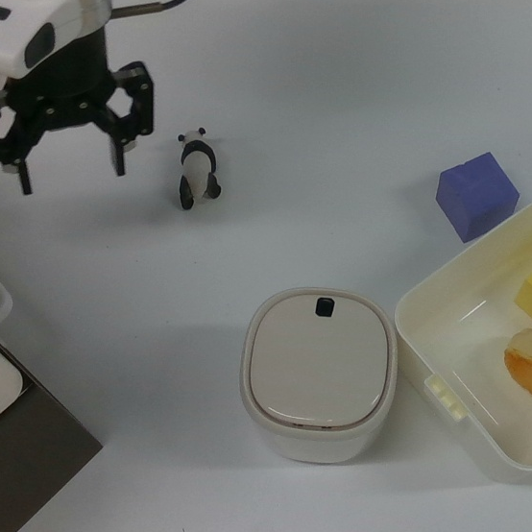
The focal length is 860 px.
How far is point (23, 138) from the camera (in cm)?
67.5
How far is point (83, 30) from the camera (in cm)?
59.5
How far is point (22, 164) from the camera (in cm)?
70.0
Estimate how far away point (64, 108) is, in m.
0.676
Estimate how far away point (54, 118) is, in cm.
66.8
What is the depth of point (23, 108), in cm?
65.9
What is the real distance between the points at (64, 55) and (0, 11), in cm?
6.1
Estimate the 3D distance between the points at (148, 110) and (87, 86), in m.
0.079
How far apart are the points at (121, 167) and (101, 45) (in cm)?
14.1
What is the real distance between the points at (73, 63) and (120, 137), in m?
0.113
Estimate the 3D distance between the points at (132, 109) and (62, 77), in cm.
11.1
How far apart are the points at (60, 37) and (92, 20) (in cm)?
3.0
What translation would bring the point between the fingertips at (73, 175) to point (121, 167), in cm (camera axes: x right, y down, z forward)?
4.1, -0.7, 0.2
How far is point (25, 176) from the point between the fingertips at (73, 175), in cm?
4.7
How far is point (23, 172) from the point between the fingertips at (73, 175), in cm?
4.9
